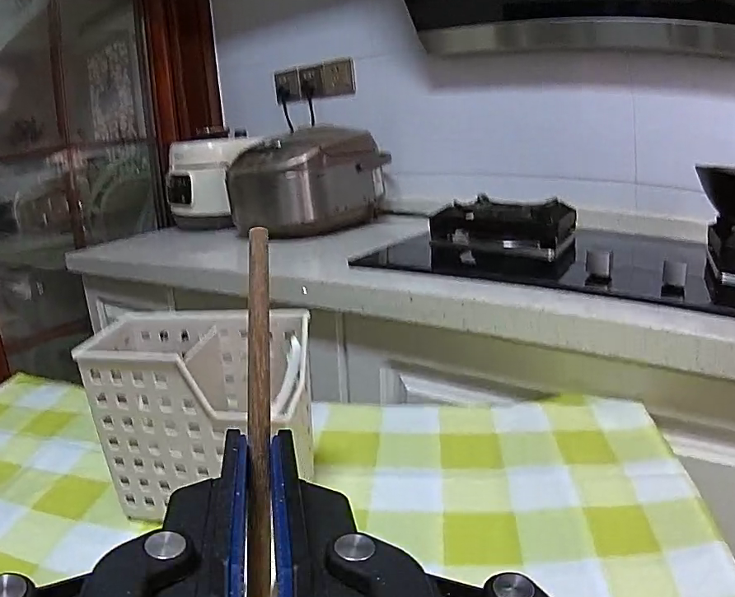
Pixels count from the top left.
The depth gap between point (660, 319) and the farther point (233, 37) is 0.894 m.
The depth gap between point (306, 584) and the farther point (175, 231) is 1.162 m.
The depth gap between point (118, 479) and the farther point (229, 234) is 0.791 m.
